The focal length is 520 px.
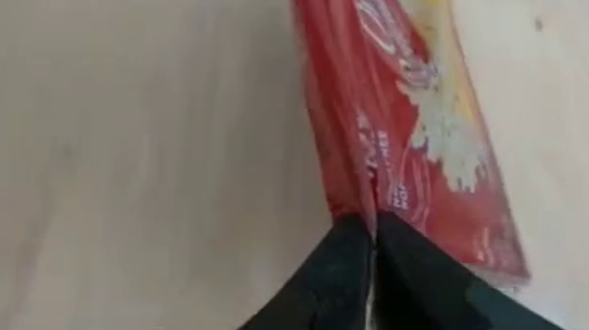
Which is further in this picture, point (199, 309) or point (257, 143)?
point (257, 143)

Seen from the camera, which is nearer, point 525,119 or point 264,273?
point 264,273

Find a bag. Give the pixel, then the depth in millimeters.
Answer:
(397, 93), 127 millimeters

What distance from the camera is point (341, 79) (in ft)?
0.374

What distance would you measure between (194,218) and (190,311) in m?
0.027

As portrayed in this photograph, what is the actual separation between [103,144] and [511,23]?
0.535 feet

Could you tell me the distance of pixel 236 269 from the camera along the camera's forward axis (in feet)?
0.505

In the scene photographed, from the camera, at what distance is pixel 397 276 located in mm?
78

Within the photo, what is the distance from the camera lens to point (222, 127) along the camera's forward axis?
0.571 feet

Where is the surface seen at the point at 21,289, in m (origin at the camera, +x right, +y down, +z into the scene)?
(-0.075, 0.034, 0.146)

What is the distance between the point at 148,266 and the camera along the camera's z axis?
152 mm

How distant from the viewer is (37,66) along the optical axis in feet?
0.583

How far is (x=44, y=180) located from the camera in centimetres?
16.0

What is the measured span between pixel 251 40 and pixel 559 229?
12.5cm

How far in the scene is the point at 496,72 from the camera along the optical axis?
195 mm

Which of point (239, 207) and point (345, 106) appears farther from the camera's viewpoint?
point (239, 207)

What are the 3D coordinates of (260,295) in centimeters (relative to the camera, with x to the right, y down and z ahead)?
(-0.9, 3.7, 15.1)
